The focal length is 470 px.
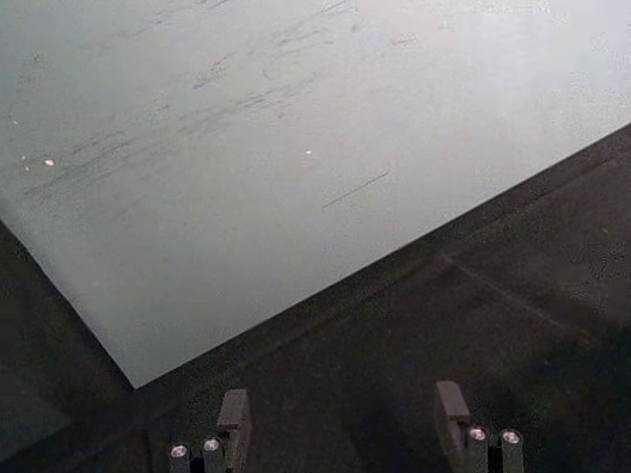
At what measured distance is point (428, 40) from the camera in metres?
0.71

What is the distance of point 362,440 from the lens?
0.29 meters

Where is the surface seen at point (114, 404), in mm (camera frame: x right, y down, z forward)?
(-167, 139, 397)

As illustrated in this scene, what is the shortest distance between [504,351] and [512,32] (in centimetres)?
64.2

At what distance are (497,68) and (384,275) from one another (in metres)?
0.53

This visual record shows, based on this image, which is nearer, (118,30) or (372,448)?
(372,448)

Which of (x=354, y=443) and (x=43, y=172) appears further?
(x=43, y=172)

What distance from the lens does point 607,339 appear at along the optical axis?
285 millimetres

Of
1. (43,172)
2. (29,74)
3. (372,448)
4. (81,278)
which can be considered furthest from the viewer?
(81,278)

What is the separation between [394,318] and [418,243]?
0.324 ft

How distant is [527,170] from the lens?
0.87 meters

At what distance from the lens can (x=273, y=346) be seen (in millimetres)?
388

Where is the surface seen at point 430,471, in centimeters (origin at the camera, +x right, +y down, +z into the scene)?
(6.2, 12.5, 25.5)

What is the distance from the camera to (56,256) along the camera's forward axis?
631 millimetres

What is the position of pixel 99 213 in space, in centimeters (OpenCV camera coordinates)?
(-28.8, -3.1, 63.0)

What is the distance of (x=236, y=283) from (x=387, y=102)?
36.5 cm

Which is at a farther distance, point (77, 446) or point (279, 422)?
point (77, 446)

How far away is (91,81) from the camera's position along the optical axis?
574mm

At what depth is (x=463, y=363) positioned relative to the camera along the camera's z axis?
0.31 metres

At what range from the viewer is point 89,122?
0.59 meters

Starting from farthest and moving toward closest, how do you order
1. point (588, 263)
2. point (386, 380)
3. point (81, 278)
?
point (81, 278), point (588, 263), point (386, 380)

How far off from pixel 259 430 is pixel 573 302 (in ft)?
0.75

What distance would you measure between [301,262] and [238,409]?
1.963 feet
